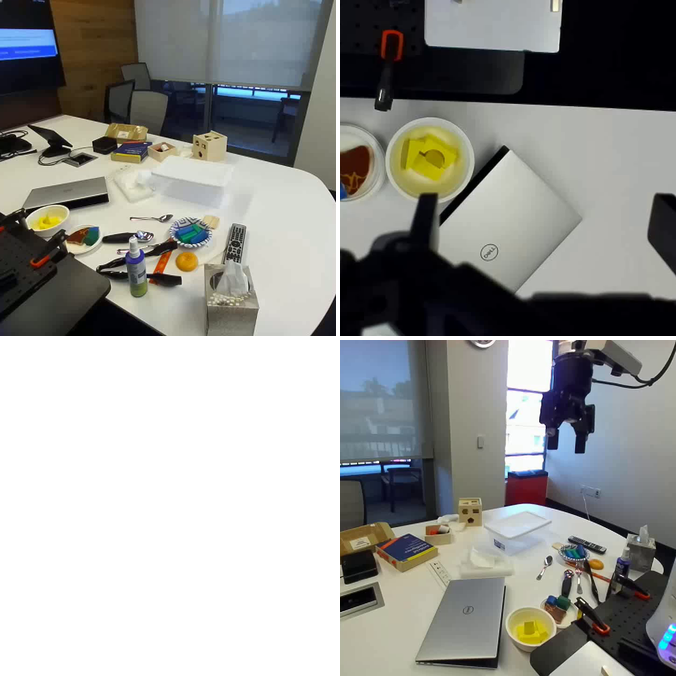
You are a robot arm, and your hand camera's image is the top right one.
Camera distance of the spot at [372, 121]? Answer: around 0.689 m
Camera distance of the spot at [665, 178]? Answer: around 0.872 m
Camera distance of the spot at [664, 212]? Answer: around 0.154 m
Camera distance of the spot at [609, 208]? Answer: around 0.852 m
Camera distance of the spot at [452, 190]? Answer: around 0.724 m
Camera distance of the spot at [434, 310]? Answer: around 0.093 m
